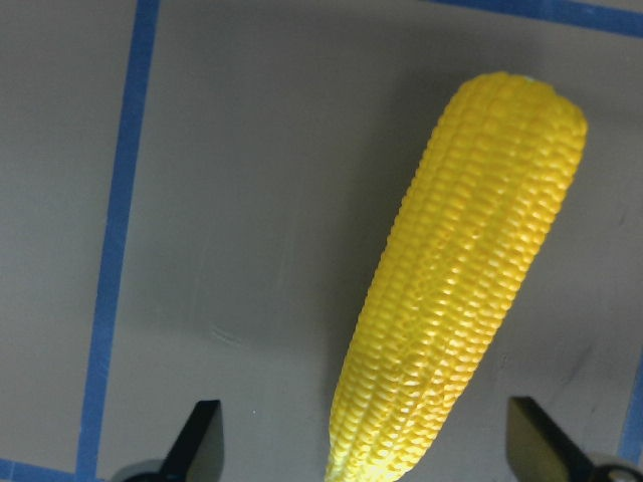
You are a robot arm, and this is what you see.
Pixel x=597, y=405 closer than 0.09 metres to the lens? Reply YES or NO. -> NO
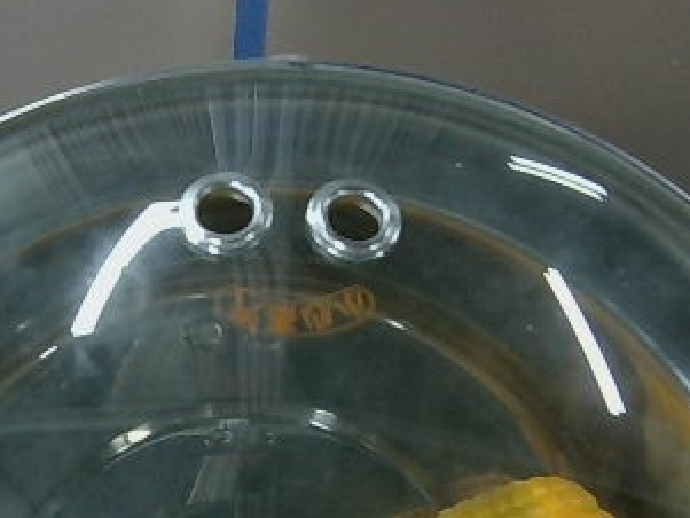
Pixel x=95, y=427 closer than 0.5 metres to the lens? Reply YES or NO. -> YES
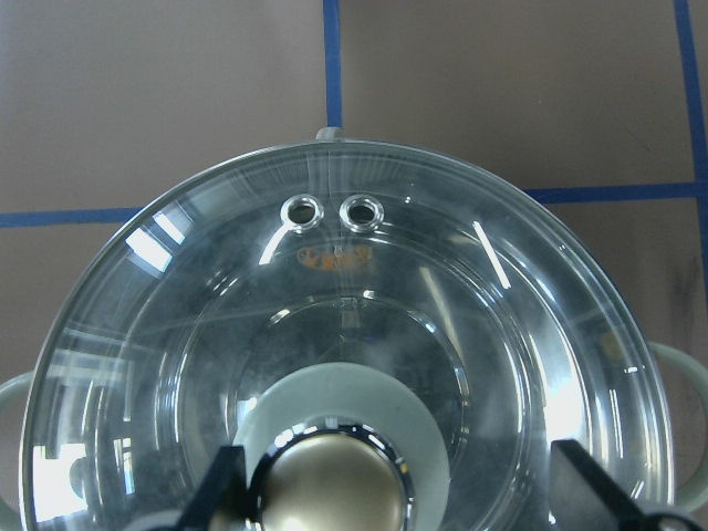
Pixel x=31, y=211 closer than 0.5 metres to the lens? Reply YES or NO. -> YES
